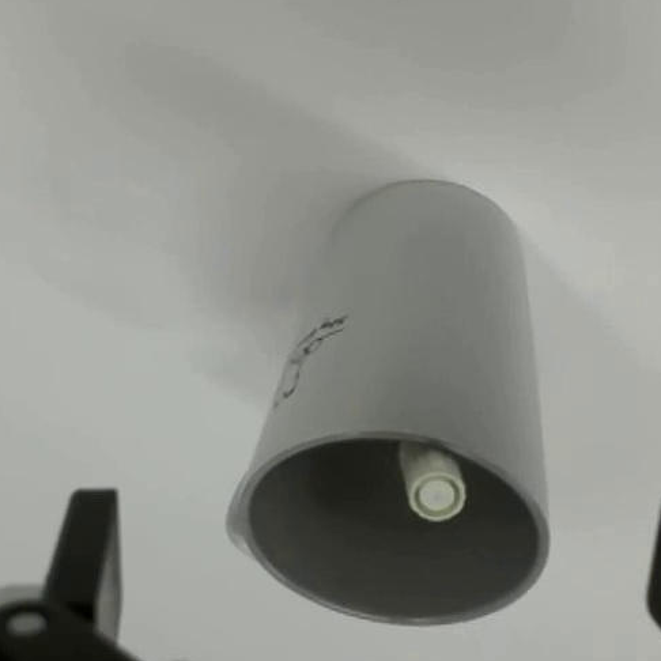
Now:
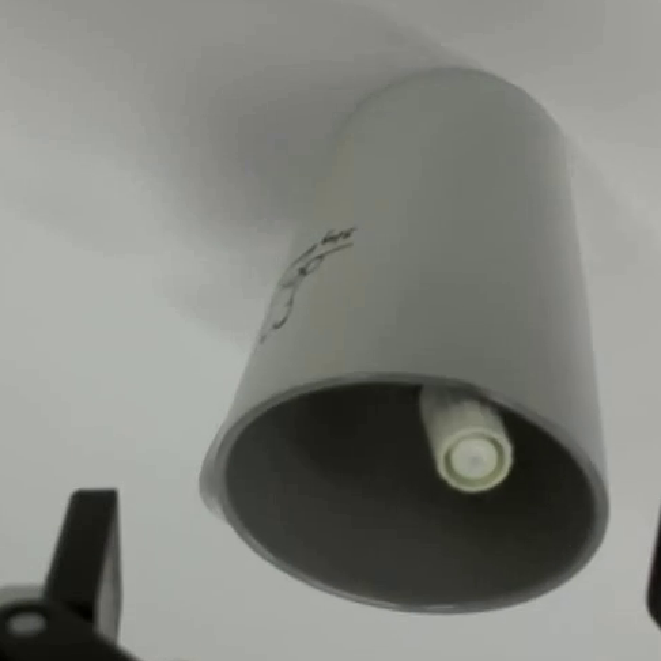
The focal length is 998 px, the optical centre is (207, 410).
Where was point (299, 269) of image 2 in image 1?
[304, 349]
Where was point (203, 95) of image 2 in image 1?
[223, 203]
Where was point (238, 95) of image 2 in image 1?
[252, 203]
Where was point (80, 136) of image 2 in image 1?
[121, 236]
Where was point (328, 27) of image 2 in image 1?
[323, 150]
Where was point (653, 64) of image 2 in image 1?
[587, 175]
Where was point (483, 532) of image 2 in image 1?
[451, 555]
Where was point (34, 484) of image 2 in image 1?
hidden
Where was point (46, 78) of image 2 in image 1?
[93, 190]
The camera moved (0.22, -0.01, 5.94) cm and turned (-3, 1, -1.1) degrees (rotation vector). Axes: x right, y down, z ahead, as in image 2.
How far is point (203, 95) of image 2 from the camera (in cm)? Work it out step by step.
In image 1: (223, 203)
Lens distortion: small
Corrected for the turn = (223, 203) rotated by (3, -1, 1.1) degrees = (210, 148)
Disparity in y = 148 − 95 = 53 px
Pixels from centre = 148 − 410 = -262 px
Depth = (focal length × move down − pixels from centre × move ahead) ÷ disparity = (998 × (-0.01) − (-262) × 5.94) ÷ 53 = (-9.98 − (-1556.28)) ÷ 53 = 1546.3 ÷ 53 = 29.2 cm
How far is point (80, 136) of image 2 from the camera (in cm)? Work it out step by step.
In image 1: (121, 236)
Lens distortion: small
Corrected for the turn = (121, 236) rotated by (3, -1, 1.1) degrees = (106, 179)
Disparity in y = 179 − 136 = 43 px
Pixels from centre = 179 − 410 = -231 px
Depth = (focal length × move down − pixels from centre × move ahead) ÷ disparity = (998 × (-0.01) − (-231) × 5.94) ÷ 43 = (-9.98 − (-1372.14)) ÷ 43 = 1362.16 ÷ 43 = 31.7 cm
